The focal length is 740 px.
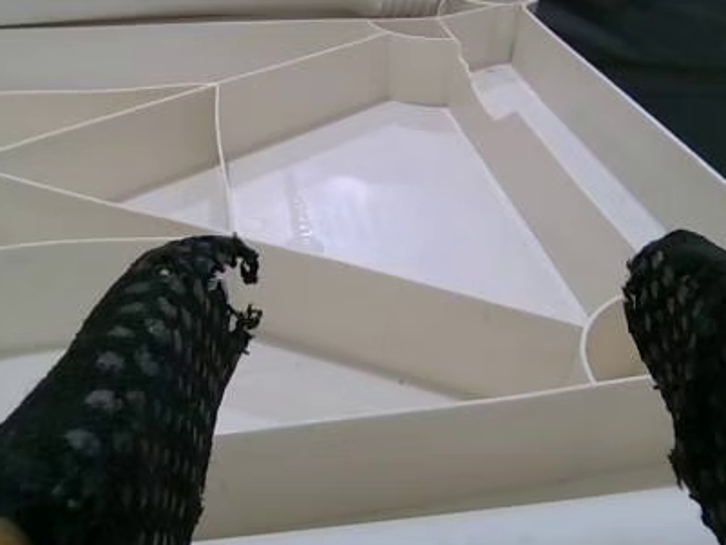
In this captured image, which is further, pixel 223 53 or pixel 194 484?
pixel 223 53

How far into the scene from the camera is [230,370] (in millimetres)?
97

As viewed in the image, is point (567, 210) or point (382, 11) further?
point (382, 11)

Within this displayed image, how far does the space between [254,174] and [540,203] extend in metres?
0.108

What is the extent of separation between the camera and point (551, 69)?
1.120 ft

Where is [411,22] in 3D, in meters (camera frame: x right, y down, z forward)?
(0.025, -0.125, 0.358)

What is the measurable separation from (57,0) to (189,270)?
0.287 metres

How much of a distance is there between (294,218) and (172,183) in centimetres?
5.5

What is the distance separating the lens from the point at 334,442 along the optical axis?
144 mm

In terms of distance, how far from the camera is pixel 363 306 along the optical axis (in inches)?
7.79

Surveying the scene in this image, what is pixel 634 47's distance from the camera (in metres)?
0.416

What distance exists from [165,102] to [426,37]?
0.497 ft

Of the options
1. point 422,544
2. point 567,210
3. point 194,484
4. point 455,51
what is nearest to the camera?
point 194,484

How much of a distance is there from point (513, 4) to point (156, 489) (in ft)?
1.194

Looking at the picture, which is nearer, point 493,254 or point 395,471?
point 395,471

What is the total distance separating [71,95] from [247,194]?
8.1cm

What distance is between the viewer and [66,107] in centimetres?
28.2

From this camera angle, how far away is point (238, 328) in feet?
0.321

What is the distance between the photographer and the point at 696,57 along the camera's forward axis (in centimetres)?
40.9

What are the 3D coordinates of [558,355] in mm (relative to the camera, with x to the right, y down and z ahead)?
(48, 20, 184)

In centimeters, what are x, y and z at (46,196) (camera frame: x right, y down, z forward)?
(-9.4, -2.3, 21.8)

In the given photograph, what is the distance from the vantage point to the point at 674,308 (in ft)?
0.289

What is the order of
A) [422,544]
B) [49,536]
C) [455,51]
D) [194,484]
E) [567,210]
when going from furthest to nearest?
[455,51]
[567,210]
[422,544]
[194,484]
[49,536]
